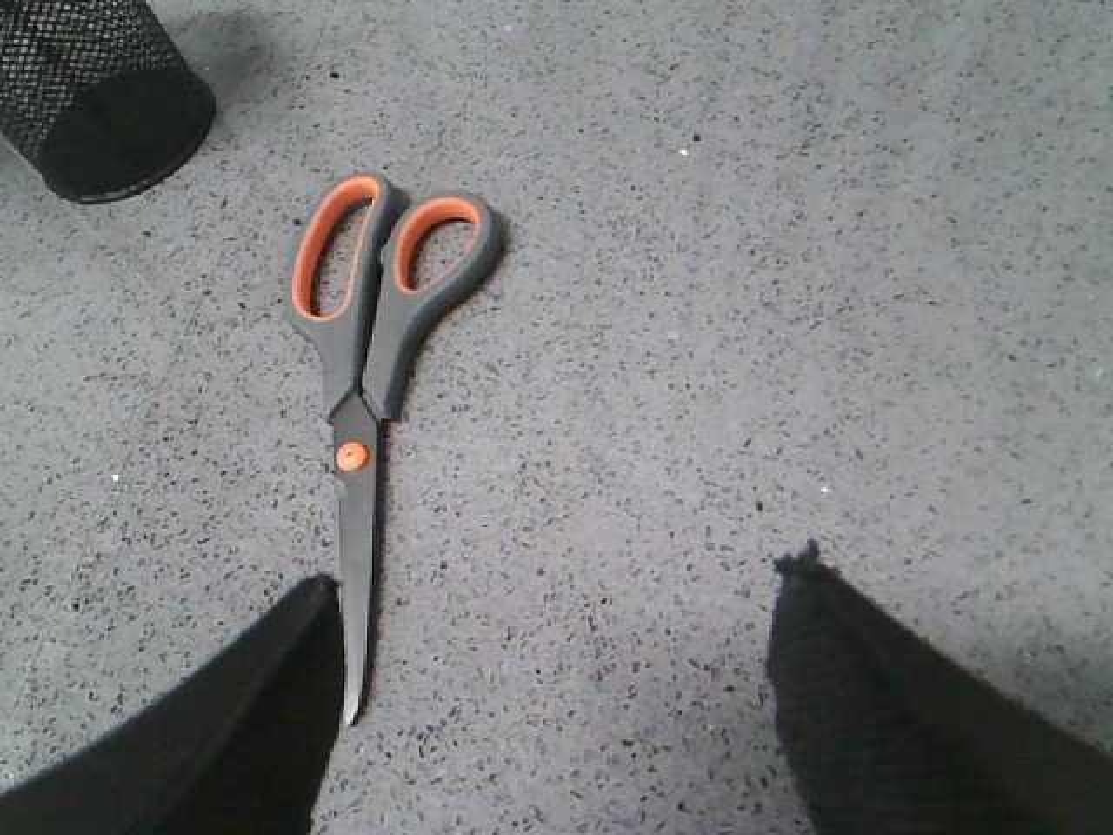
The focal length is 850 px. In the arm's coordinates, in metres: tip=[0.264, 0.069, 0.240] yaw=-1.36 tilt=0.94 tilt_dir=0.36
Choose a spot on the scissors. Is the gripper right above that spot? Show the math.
Scissors: pixel (369, 340)
Going straight down, the gripper lands at: (669, 774)
Error right in the picture ≈ -0.089 m
Error up in the picture ≈ 0.144 m
Picture right, in the arm's axes = (cos(yaw), sin(yaw)) = (cos(-1.36), sin(-1.36)) = (0.209, -0.978)
Picture up, in the arm's axes = (-sin(yaw), cos(yaw)) = (0.978, 0.209)
Move = error right · picture right + error up · picture up = -0.089 · (0.209, -0.978) + 0.144 · (0.978, 0.209) = (0.122, 0.117) m
Goal = tip + move = (0.264, 0.069) + (0.122, 0.117) = (0.386, 0.186) m
Distance to move = √(0.122² + 0.117²) = 0.169 m
Lined up (within 0.02 m)? 0.169 ≥ 0.02, so no
